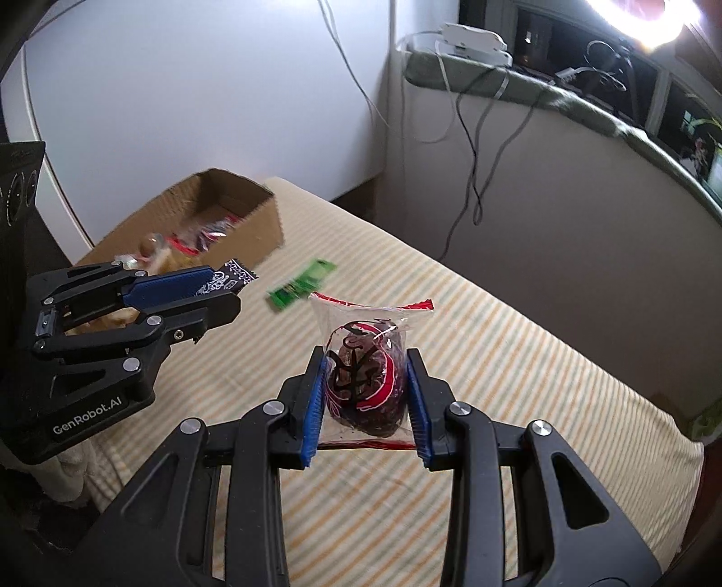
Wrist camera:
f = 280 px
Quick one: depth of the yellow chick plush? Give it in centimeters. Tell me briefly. This image doesn't seem to have a yellow chick plush in it.
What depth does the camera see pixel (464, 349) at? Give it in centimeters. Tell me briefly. 21.7 centimetres.
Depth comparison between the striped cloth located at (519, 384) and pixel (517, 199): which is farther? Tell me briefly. Probably pixel (517, 199).
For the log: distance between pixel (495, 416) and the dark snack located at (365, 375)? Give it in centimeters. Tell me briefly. Approximately 15.3 centimetres.
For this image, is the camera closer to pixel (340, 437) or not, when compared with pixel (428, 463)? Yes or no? No.
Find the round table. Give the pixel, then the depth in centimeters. I don't see any round table in this image.
